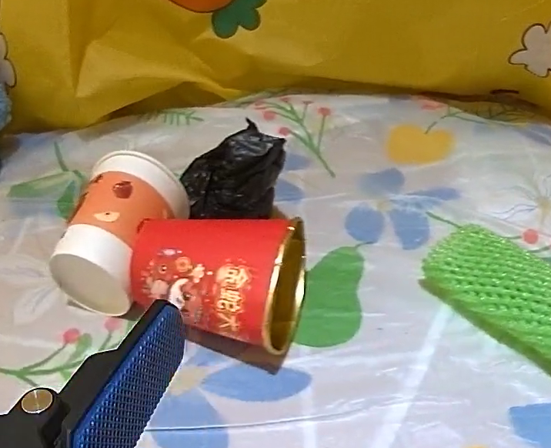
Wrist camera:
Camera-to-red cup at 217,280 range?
Roughly 22.2 cm

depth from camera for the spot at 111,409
Roughly 8.3 cm

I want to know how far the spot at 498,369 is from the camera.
Roughly 22.3 cm

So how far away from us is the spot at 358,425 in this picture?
Roughly 20.5 cm

